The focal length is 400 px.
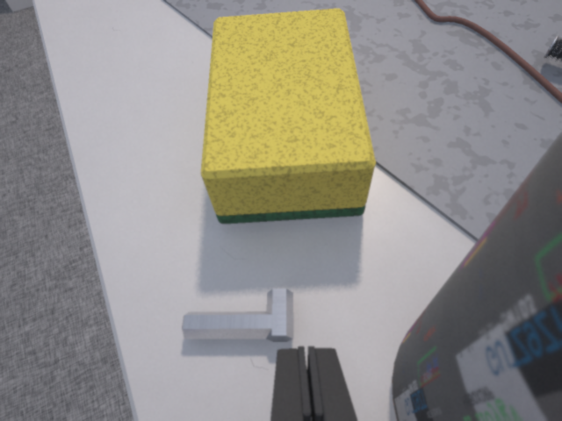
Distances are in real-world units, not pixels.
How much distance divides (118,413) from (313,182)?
791 mm

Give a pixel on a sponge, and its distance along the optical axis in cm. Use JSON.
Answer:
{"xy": [285, 119], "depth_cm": 15.1}

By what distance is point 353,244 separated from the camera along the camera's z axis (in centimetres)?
16.2

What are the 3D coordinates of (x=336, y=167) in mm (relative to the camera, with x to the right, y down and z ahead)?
(19, -15, 139)

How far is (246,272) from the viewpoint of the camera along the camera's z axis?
0.520 feet

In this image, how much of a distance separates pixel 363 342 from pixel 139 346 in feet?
0.265

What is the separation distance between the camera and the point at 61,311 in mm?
867

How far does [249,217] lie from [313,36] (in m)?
0.085

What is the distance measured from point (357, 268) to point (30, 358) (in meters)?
0.899

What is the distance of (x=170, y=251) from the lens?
0.543ft

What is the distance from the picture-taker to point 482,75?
0.207 m

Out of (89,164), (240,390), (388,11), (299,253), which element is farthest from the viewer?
(388,11)

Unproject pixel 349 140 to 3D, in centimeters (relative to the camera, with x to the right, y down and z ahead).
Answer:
(2.4, -2.5, 14.4)

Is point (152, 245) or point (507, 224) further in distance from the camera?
point (152, 245)

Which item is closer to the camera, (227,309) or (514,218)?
(514,218)

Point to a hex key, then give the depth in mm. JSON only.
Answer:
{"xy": [245, 322], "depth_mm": 139}

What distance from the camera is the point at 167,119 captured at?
20.6cm

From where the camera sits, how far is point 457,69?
0.211 m

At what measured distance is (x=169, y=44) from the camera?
23.9 centimetres
